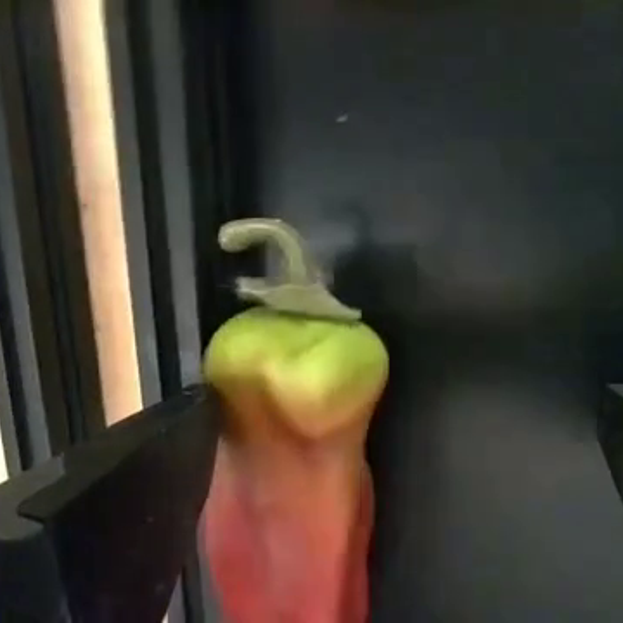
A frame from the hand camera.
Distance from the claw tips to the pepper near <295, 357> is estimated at 3cm.
